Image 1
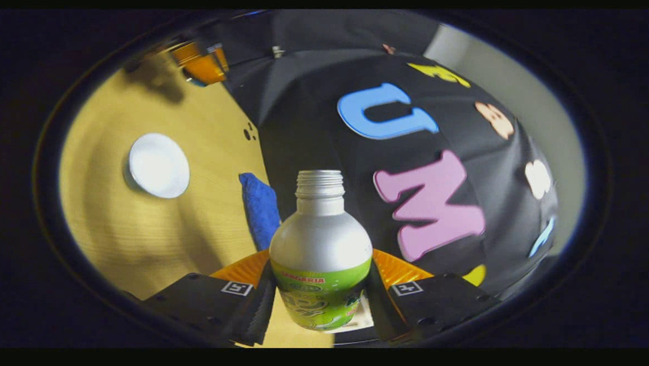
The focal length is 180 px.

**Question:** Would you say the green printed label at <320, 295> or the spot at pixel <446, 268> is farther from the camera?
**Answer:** the spot at pixel <446, 268>

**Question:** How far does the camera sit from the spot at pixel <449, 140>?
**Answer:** 0.487 meters

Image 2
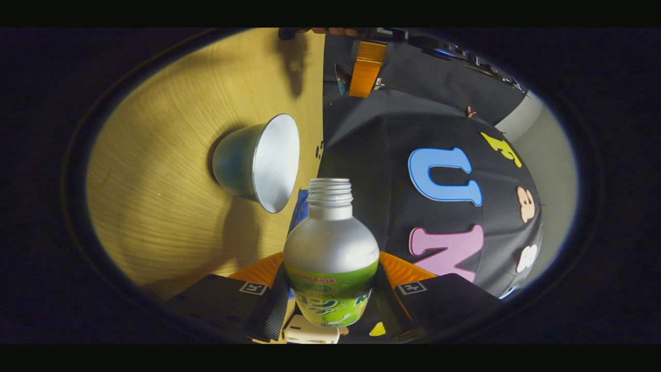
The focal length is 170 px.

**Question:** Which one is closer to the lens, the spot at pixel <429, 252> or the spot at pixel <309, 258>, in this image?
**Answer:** the spot at pixel <309, 258>

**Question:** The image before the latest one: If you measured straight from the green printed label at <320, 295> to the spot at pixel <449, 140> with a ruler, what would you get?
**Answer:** 0.644 meters

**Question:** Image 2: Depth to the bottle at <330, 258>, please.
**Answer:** 0.091 meters

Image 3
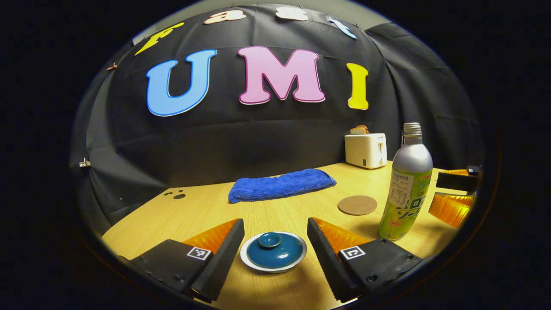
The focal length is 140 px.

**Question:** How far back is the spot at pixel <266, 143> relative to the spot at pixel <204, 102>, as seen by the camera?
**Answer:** 0.127 meters

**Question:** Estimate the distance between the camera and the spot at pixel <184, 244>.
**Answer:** 0.065 meters

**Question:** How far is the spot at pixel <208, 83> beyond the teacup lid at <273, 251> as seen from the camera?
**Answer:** 0.289 meters

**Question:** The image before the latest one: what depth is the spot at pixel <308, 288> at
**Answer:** 0.094 meters

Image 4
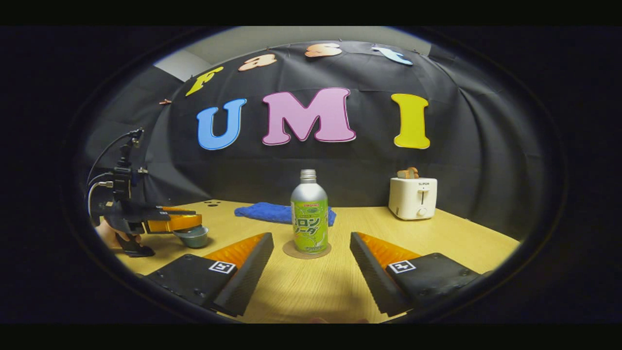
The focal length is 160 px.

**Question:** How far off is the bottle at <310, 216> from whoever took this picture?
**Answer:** 0.256 meters

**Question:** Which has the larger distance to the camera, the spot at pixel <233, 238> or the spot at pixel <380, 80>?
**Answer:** the spot at pixel <380, 80>

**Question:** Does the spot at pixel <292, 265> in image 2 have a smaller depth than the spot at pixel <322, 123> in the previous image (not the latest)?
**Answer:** yes

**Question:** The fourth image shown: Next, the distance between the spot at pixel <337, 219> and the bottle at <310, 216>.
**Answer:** 0.276 meters

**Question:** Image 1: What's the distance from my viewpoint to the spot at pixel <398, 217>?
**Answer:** 0.483 meters

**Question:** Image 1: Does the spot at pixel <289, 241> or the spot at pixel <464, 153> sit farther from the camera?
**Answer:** the spot at pixel <464, 153>

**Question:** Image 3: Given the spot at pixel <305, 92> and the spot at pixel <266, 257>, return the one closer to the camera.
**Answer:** the spot at pixel <266, 257>

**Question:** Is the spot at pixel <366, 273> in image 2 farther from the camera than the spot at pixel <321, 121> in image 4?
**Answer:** no

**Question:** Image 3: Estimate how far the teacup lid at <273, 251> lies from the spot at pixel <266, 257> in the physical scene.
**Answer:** 0.011 meters

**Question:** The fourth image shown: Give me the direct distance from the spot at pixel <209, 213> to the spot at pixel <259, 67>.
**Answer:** 0.833 meters

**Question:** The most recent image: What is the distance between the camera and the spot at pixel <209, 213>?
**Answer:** 0.530 meters

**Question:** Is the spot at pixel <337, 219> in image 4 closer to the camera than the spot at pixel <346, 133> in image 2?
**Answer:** yes

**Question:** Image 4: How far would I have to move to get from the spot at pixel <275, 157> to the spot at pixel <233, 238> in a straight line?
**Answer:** 0.406 meters

